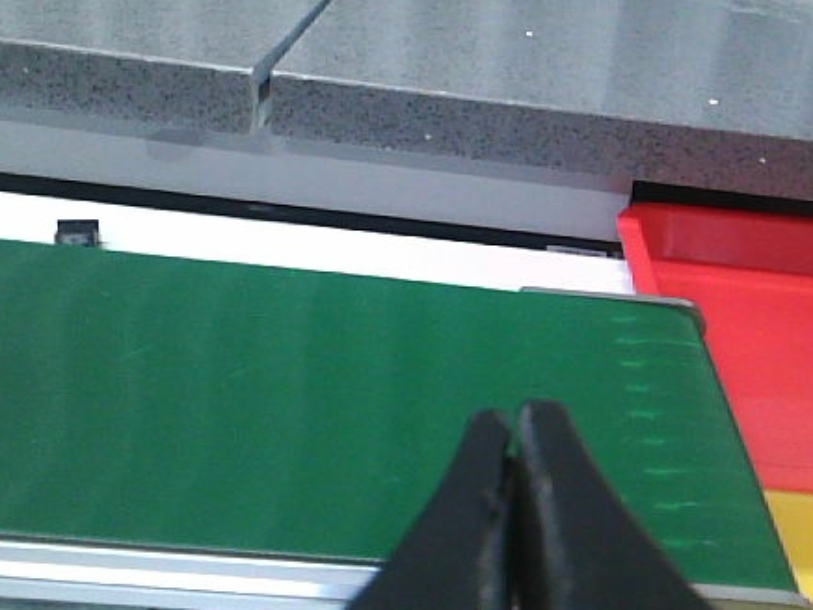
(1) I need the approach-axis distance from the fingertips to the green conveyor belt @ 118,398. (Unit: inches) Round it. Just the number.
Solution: 6
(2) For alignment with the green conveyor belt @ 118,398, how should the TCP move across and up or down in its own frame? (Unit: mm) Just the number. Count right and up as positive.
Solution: (-128, -81)
